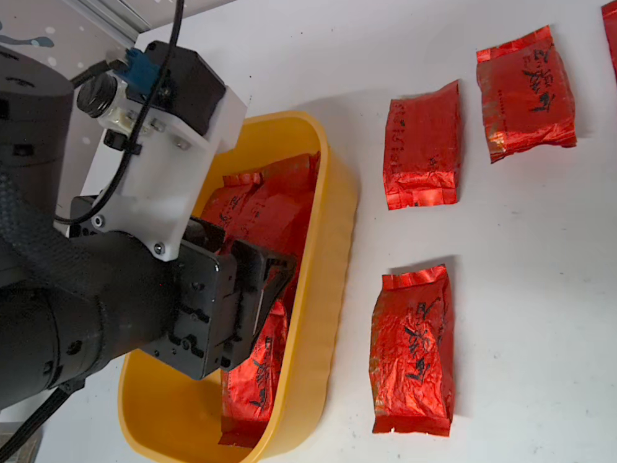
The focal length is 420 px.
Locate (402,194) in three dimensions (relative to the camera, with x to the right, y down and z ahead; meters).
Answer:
(0.073, -0.026, 0.309)

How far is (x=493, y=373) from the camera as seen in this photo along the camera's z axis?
0.790 feet

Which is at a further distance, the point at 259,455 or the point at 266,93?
the point at 266,93

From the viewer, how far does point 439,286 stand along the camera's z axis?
10.31 inches

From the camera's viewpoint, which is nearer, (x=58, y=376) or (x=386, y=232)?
(x=58, y=376)

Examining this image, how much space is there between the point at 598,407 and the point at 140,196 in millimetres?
255

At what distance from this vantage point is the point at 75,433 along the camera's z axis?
18.87 inches

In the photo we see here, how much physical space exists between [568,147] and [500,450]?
0.18 m

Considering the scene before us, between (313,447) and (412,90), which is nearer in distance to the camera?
(313,447)

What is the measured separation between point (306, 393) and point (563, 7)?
1.058ft

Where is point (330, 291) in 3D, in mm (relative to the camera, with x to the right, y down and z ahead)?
(19, 41, 305)

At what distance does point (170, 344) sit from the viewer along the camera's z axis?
21.7 centimetres

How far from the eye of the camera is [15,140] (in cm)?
13.0

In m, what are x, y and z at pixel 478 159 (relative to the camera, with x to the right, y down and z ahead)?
(0.127, -0.050, 0.294)

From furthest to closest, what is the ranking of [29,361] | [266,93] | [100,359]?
[266,93] → [100,359] → [29,361]

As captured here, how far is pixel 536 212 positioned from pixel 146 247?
22.8 cm

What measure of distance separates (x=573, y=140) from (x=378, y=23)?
9.12 inches

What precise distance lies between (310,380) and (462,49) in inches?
10.68

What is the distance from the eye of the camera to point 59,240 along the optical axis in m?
0.15

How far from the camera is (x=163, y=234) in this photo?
0.20 meters

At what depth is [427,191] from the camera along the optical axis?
0.30 m

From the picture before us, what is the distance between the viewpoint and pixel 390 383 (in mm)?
260

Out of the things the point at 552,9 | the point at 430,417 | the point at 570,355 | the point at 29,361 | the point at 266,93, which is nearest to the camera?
the point at 29,361
